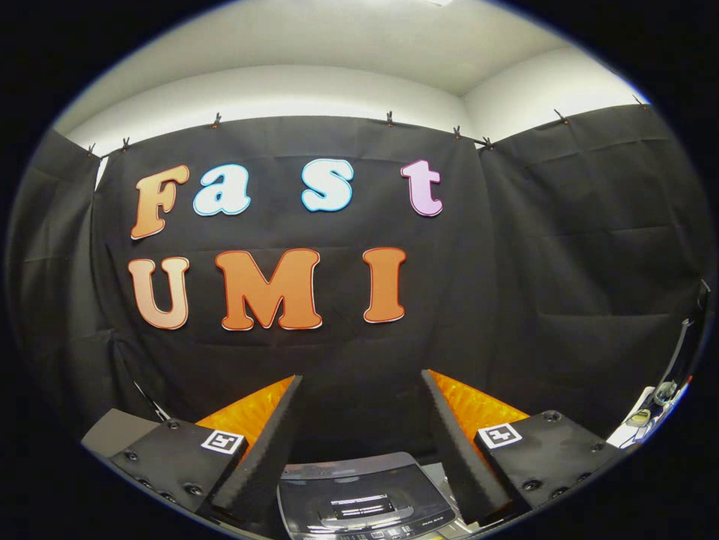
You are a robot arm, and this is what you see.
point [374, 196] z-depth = 922 millimetres
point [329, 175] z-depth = 878 millimetres
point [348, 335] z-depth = 898 millimetres
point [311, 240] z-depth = 865 millimetres
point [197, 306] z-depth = 756 millimetres
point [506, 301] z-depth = 986 millimetres
